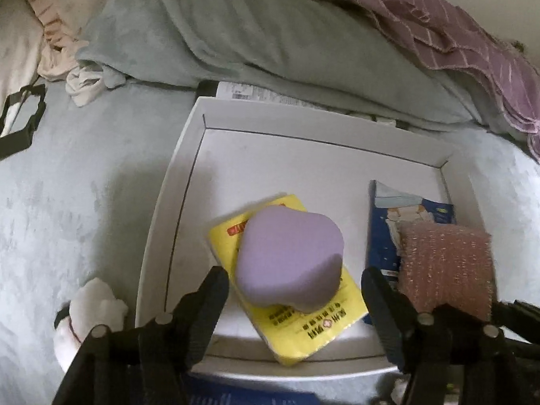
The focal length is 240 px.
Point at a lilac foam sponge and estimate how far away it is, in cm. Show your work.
Pixel: (291, 252)
Opposite edges: (239, 251), (341, 266)
Apparent size = sqrt((341 - 239)^2 + (266 - 251)^2) = 103 px
Actual size: about 5.9 cm
Depth = focal length * actual size / apparent size = 240 * 5.9 / 103 = 13.7 cm
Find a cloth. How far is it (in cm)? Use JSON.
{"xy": [441, 36], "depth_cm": 21.6}
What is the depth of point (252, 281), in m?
0.128
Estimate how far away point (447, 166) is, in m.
0.237
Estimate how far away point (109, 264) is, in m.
0.146
